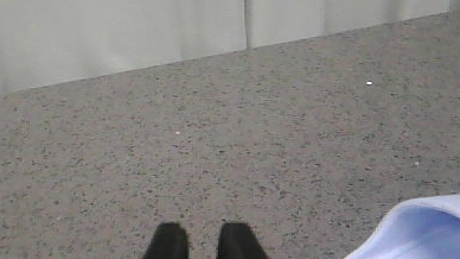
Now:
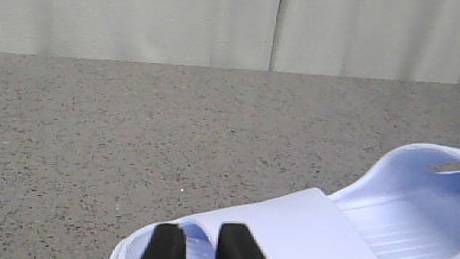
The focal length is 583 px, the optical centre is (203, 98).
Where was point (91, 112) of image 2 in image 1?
[66, 165]
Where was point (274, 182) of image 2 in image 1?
[275, 214]
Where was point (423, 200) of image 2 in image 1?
[441, 244]
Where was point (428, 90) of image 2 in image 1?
[420, 31]
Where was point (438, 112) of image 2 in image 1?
[433, 59]
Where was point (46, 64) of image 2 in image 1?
[7, 106]
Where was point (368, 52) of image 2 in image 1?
[349, 3]
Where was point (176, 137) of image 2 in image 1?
[162, 176]
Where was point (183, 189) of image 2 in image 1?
hidden
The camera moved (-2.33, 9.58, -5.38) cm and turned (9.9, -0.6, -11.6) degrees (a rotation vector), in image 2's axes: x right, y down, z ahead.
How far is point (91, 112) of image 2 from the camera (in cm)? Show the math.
Same point in image 1: (66, 165)
Lens distortion: small
Corrected for the turn = (66, 165) rotated by (-9.9, 0.6, 11.6) degrees = (47, 239)
Disparity in y = 239 - 112 = 127 px
Pixels from centre = 239 - 98 = 141 px
Depth = (focal length * move down - pixels from centre * move ahead) / disparity = (583 * 9.58 - 141 * (-5.38)) / 127 = (5585.14 - (-758.58)) / 127 = 6343.72 / 127 = 50.0 cm
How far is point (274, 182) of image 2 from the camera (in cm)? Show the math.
Same point in image 1: (275, 214)
Lens distortion: small
Corrected for the turn = (275, 214) rotated by (-9.9, 0.6, 11.6) degrees = (248, 337)
Disparity in y = 337 - 182 = 155 px
Pixels from centre = 337 - 98 = 239 px
Depth = (focal length * move down - pixels from centre * move ahead) / disparity = (583 * 9.58 - 239 * (-5.38)) / 155 = (5585.14 - (-1285.82)) / 155 = 6870.96 / 155 = 44.3 cm
